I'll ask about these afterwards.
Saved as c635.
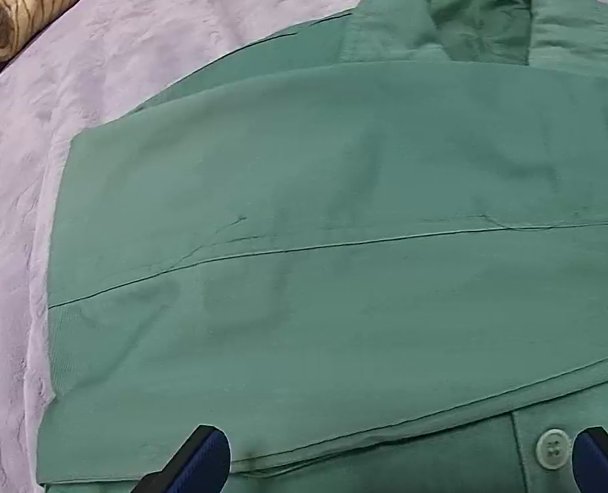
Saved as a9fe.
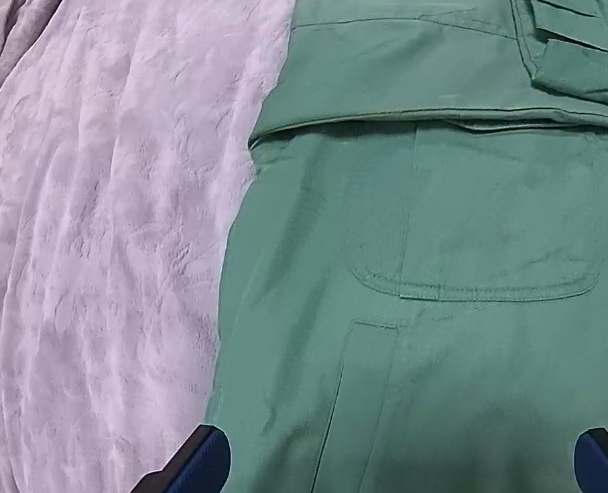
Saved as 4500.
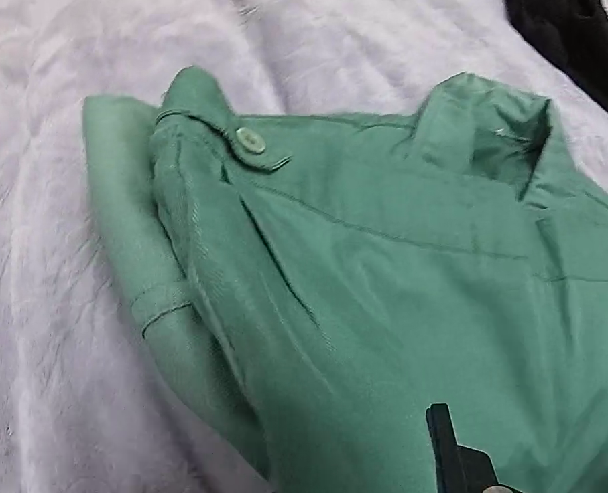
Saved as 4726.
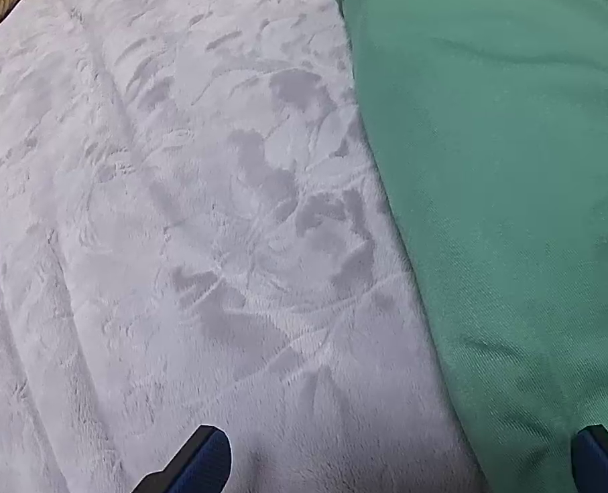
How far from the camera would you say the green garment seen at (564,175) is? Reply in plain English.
The green garment seen at (564,175) has a depth from the camera of 11.0 centimeters.
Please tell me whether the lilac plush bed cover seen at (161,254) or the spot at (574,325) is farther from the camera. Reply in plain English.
In terms of distance to the camera, between the lilac plush bed cover seen at (161,254) and the spot at (574,325) the larger belongs to the lilac plush bed cover seen at (161,254).
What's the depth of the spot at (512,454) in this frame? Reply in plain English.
The spot at (512,454) has a depth from the camera of 9.5 centimeters.
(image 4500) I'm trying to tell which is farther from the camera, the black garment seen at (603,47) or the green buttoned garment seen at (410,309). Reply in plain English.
Measured from the camera, the farther of the black garment seen at (603,47) and the green buttoned garment seen at (410,309) is the black garment.
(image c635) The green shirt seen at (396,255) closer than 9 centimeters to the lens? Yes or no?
No.
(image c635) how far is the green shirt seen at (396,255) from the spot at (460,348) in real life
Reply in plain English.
The 3D distance between the spot at (460,348) and the green shirt seen at (396,255) comes to 4.2 centimeters.
